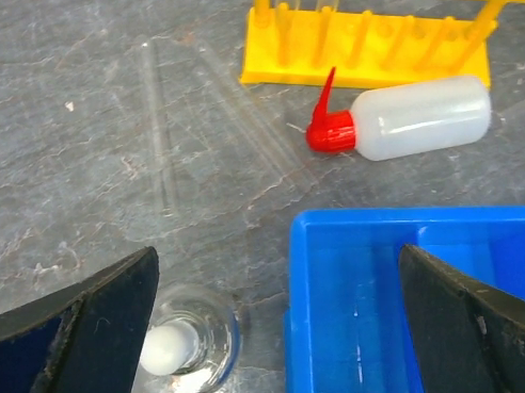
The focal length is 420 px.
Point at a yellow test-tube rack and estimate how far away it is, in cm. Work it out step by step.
Pixel: (388, 51)
Edges: (248, 18), (496, 18)
Size in pixels = 496 - 248 = 248 px
True size ≈ 22.3 cm
Distance from the camera = focal length · true size / size in pixels = 420 · 22.3 / 248 = 37.8 cm
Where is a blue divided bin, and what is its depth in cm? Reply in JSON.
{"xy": [353, 379], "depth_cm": 31.9}
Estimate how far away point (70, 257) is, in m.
0.342
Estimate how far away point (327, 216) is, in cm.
27.1
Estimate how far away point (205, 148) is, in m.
0.374
